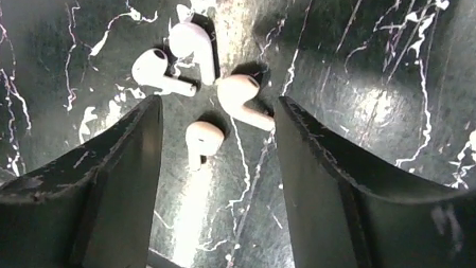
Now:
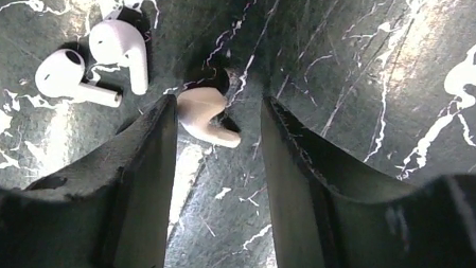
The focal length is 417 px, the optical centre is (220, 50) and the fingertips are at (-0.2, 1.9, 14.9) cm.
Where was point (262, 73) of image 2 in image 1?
[307, 65]
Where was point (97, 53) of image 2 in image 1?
[173, 48]
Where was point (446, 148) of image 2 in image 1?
out of view
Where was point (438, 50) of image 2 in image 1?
[470, 37]
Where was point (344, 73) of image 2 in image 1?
[380, 63]
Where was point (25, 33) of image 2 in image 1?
[129, 38]
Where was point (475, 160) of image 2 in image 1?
out of view
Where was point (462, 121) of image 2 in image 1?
out of view
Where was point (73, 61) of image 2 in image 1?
[159, 58]
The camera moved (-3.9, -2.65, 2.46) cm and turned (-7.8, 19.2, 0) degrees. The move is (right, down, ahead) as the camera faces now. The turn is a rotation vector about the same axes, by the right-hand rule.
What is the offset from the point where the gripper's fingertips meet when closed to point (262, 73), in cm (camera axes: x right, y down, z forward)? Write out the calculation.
Same point in image 1: (307, 65)
Lens distortion: small
With the camera's turn undone = (307, 65) rotated by (7.8, -19.2, 0) degrees = (166, 8)
Parallax in x = 166 - 262 = -96 px
Pixels from centre = 166 - 220 = -54 px
Depth = (focal length · move right - pixels from centre · move ahead) / parallax = (417 · (-3.9) - (-54) · 2.46) / (-96) = (-1626.3 - (-132.84)) / (-96) = -1493.46 / (-96) = 15.6 cm
Right of the camera = (x - centre x) · depth / focal length = (262 - 220) · 15.6 / 417 = 1.6 cm
Down from the camera = (y - centre y) · depth / focal length = (73 - 50) · 15.6 / 417 = 0.9 cm
Offset = (right, down, depth) - fingertips = (1.6, 0.9, 15.6) - (-0.2, 1.9, 14.9) = (1.8, -1.0, 0.7) cm
Between the fingers? maybe
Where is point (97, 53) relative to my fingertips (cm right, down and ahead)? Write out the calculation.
Same point in image 1: (173, 48)
Lens distortion: small
With the camera's turn undone = (173, 48) rotated by (7.8, -19.2, 0) degrees = (18, -13)
Parallax in x = 18 - 97 = -79 px
Pixels from centre = 18 - 220 = -202 px
Depth = (focal length · move right - pixels from centre · move ahead) / parallax = (417 · (-3.9) - (-202) · 2.46) / (-79) = (-1626.3 - (-496.92)) / (-79) = -1129.38 / (-79) = 14.3 cm
Right of the camera = (x - centre x) · depth / focal length = (97 - 220) · 14.3 / 417 = -4.2 cm
Down from the camera = (y - centre y) · depth / focal length = (53 - 50) · 14.3 / 417 = 0.1 cm
Offset = (right, down, depth) - fingertips = (-4.2, 0.1, 14.3) - (-0.2, 1.9, 14.9) = (-4.0, -1.8, -0.6) cm
Between the fingers? maybe
